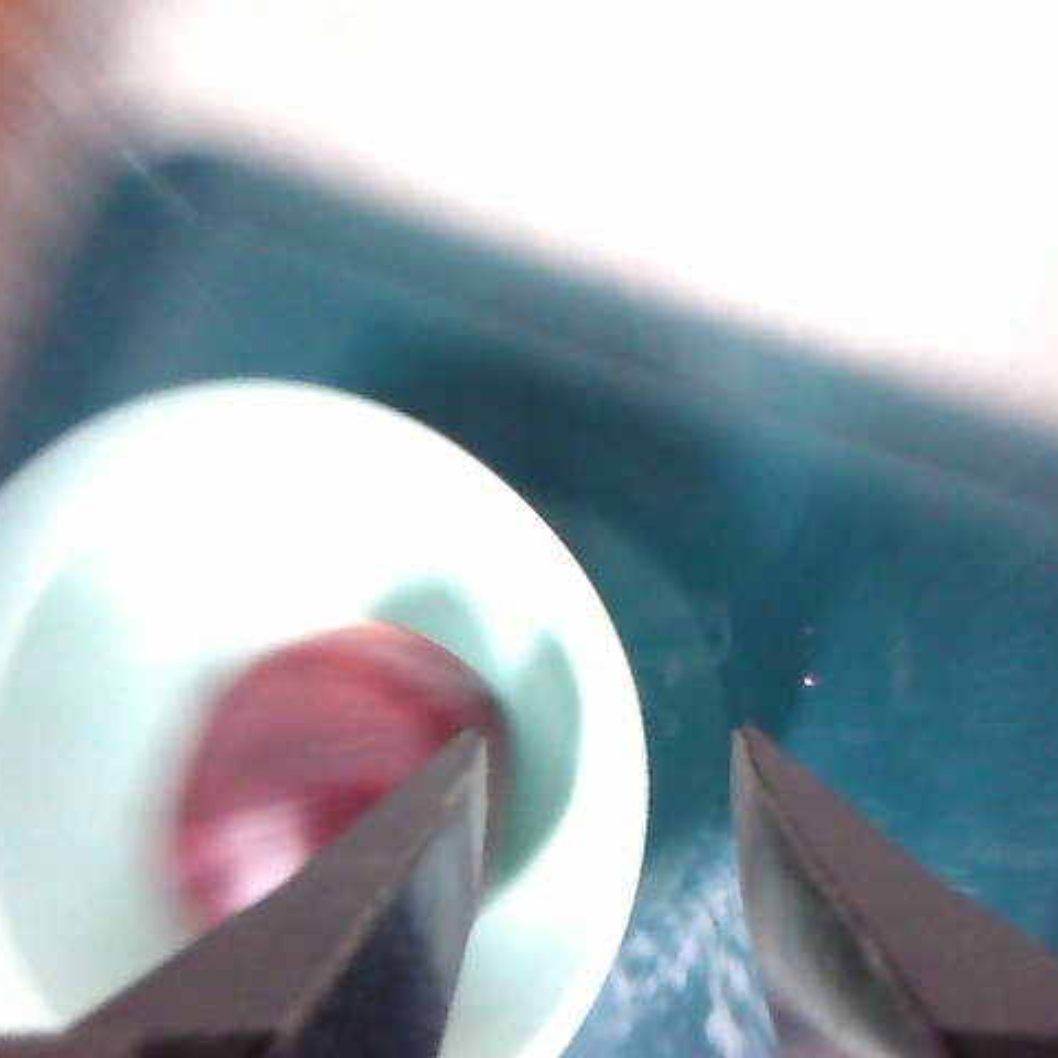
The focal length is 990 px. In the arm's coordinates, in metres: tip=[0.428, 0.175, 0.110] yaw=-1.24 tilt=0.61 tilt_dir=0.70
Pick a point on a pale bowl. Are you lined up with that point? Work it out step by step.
Pale bowl: at (80, 660)
Spot straight below the gripper: (651, 757)
Gap right in the image: about -0.109 m
Gap up in the image: about 0.016 m
Image right, in the arm's axes = (cos(yaw), sin(yaw)) = (cos(-1.24), sin(-1.24)) = (0.325, -0.946)
Image up, in the arm's axes = (-sin(yaw), cos(yaw)) = (0.946, 0.325)
Move = gap right * image right + gap up * image up = -0.109 * (0.325, -0.946) + 0.016 * (0.946, 0.325) = (-0.020, 0.108) m
Goal = tip + move = (0.428, 0.175) + (-0.020, 0.108) = (0.408, 0.283) m
Distance to move = sqrt((-0.020)^2 + 0.108^2) = 0.110 m
Lined up (within 0.02 m)? 0.110 >= 0.02, so no
